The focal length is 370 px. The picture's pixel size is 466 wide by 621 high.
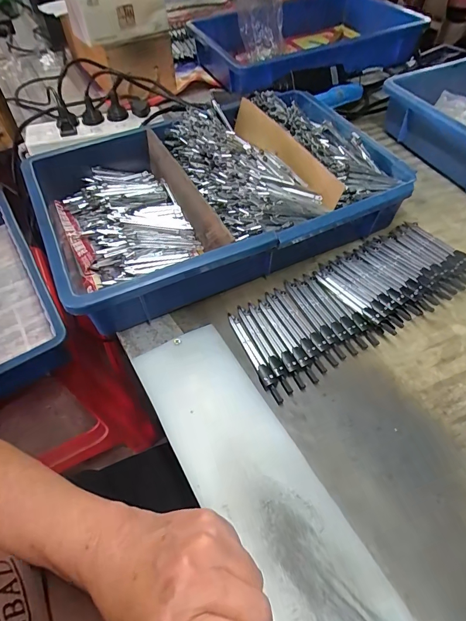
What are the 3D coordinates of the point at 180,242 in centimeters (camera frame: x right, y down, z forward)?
(-6.6, -8.5, 46.6)

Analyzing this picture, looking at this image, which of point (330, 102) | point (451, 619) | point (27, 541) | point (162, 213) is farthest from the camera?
point (330, 102)

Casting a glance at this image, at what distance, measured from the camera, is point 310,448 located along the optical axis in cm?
32.9

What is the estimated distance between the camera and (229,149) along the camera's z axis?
1.451 ft

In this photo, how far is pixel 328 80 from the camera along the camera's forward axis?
63.2 centimetres

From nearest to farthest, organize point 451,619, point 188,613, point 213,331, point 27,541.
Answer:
point 188,613 < point 27,541 < point 451,619 < point 213,331

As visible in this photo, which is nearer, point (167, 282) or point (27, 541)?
point (27, 541)

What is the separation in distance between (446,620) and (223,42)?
38.11 inches

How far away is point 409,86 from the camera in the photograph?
58.3cm

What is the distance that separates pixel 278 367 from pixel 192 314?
115 millimetres

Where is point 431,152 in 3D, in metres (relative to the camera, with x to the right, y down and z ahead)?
(0.292, -0.233, 0.548)

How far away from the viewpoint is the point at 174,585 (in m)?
0.181

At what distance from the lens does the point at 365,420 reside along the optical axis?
34.5 cm

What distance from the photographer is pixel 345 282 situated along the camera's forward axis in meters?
0.428

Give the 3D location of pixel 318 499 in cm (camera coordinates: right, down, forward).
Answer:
(6.8, 15.1, 29.8)

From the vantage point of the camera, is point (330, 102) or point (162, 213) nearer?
point (162, 213)

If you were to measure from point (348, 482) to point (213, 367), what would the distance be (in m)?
0.157

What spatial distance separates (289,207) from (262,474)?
27.2 centimetres

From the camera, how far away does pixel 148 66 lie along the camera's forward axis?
639 millimetres

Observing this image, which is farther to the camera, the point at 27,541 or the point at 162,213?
the point at 162,213

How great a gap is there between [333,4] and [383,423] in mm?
927

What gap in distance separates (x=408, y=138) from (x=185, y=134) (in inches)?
13.28

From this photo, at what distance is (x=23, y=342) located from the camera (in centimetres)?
57.8
